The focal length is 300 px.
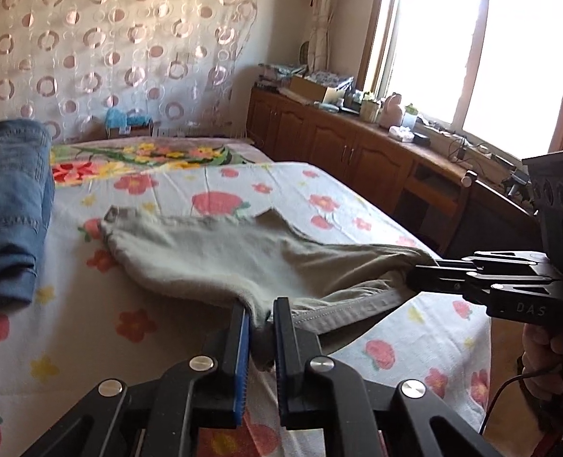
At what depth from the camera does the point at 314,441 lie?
166 millimetres

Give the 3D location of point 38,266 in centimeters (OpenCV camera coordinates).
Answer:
(-24.2, 3.6, 22.4)

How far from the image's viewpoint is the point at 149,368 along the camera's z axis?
0.601 ft

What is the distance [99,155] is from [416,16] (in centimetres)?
206.7

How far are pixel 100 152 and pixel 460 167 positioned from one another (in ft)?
5.729

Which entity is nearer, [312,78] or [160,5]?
[160,5]

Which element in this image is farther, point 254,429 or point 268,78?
point 268,78

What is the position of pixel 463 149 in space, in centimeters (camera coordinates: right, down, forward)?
(100.9, -43.9, 138.3)

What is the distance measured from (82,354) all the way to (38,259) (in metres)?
0.122

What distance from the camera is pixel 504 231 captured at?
25.57 inches

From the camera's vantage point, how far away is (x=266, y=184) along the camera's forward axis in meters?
0.488

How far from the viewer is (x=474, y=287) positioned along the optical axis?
13.8 cm

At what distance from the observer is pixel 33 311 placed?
183mm

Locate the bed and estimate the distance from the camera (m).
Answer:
[30, 345], 0.157 m

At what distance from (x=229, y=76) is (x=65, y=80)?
1171mm

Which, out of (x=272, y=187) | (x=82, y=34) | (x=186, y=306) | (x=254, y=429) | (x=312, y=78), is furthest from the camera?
(x=312, y=78)

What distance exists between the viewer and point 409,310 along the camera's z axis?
0.307 m

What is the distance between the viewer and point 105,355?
179 millimetres
